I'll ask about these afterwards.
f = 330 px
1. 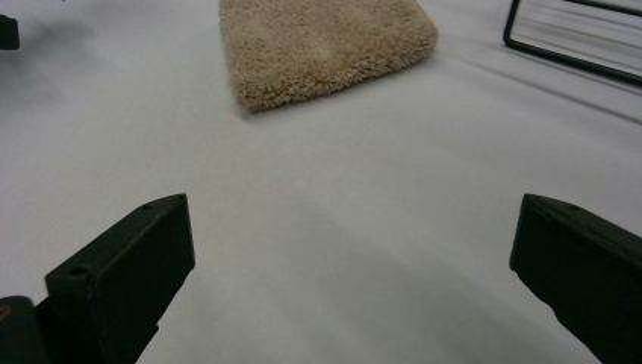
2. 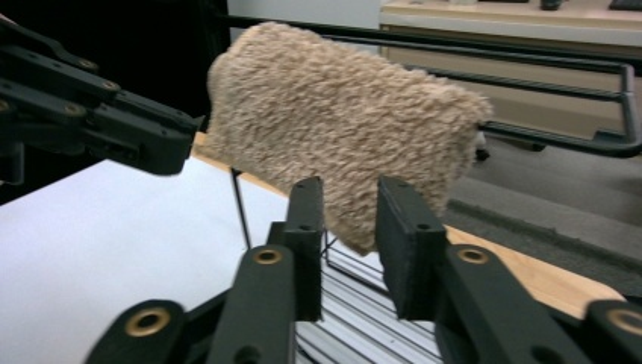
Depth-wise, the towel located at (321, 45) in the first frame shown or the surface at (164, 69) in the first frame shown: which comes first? towel located at (321, 45) in the first frame shown
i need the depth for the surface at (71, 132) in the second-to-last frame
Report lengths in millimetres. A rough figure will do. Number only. 221
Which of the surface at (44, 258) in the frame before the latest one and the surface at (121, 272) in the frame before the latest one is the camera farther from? surface at (44, 258) in the frame before the latest one
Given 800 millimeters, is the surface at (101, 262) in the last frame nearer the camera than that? yep
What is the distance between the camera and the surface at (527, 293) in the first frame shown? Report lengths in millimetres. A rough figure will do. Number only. 120
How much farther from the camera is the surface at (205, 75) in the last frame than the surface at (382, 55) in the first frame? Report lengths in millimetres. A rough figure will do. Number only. 1433
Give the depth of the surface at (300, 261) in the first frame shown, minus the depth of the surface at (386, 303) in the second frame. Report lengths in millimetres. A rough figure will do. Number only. -217
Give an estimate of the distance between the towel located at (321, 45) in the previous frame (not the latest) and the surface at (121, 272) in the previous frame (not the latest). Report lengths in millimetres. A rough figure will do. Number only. 179
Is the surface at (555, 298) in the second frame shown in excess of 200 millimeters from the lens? yep
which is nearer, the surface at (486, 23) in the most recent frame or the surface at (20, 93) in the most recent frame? surface at (20, 93) in the most recent frame
